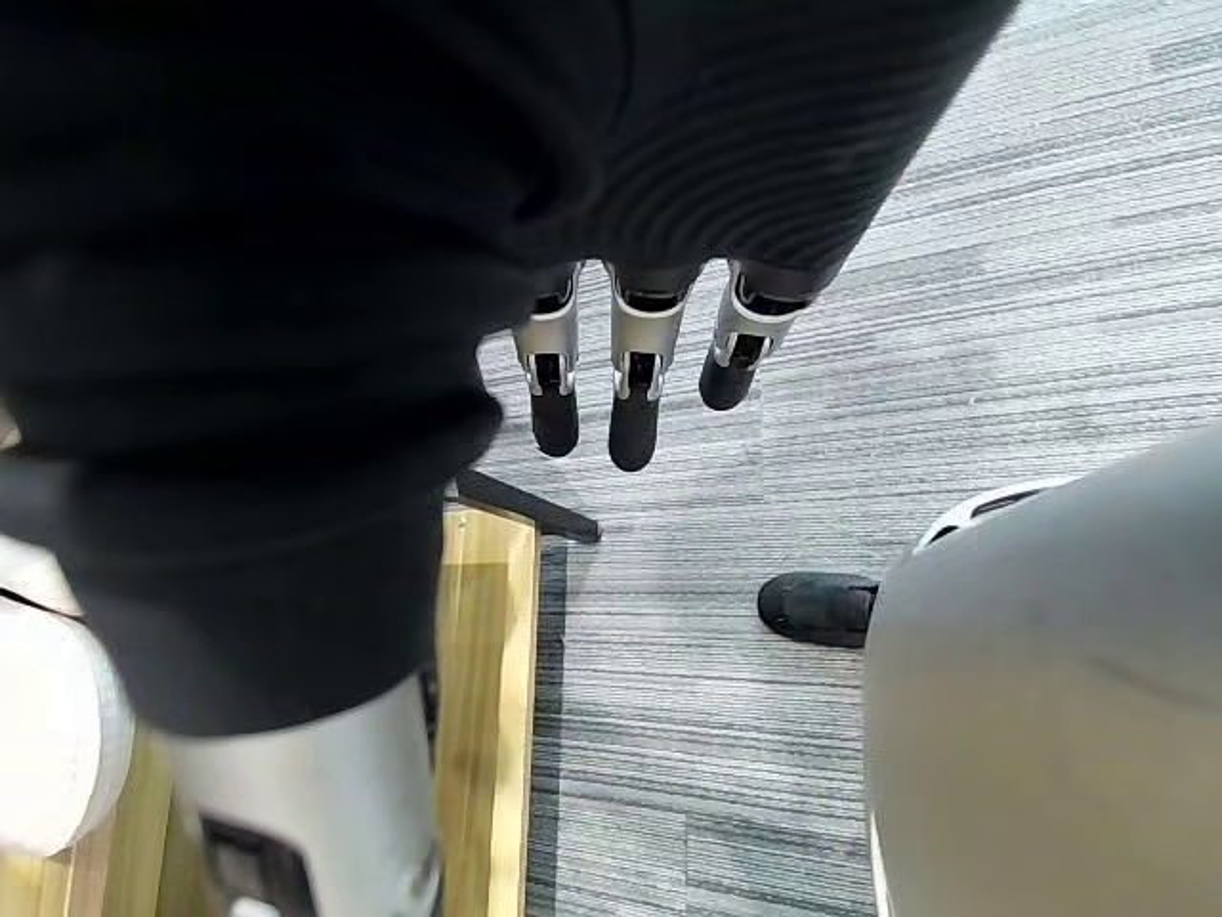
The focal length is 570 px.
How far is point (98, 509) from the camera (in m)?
0.043
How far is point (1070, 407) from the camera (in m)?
0.483
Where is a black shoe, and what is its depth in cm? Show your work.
Pixel: (821, 610)
Endpoints: (810, 641), (821, 573)
Size in pixels = √((821 − 810)² + (641 − 573)²) = 69 px
Real size ≈ 6.1 cm
Depth = focal length × real size ÷ size in pixels = 570 × 6.1 ÷ 69 = 50.4 cm
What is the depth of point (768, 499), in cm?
56.8
